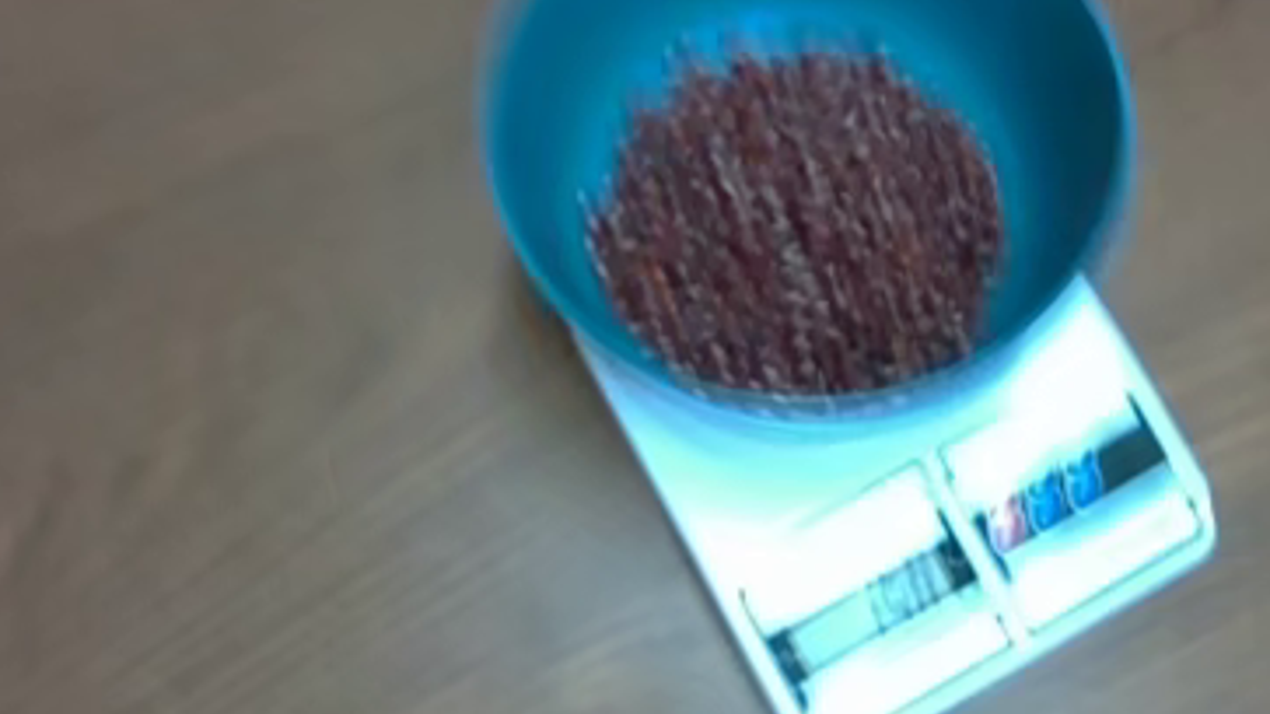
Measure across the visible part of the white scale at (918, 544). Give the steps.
Real size ≈ 15.3 cm
Opposite edges: (698, 564), (1122, 340)
Apparent size = sqrt((1122 - 698)^2 + (564 - 340)^2) = 480 px
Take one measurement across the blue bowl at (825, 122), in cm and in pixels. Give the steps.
Real size ≈ 16.8 cm
Opposite edges: (484, 122), (1131, 122)
Apparent size = 1131 - 484 = 647 px
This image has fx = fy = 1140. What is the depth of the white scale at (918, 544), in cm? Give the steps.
Depth = focal length * real size / apparent size = 1140 * 15.3 / 480 = 36.3 cm
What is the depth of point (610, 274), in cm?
33.6
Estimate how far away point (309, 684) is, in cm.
34.8
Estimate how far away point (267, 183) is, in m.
0.392
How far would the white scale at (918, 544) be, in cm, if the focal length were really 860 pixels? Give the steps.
Depth = focal length * real size / apparent size = 860 * 15.3 / 480 = 27.4 cm
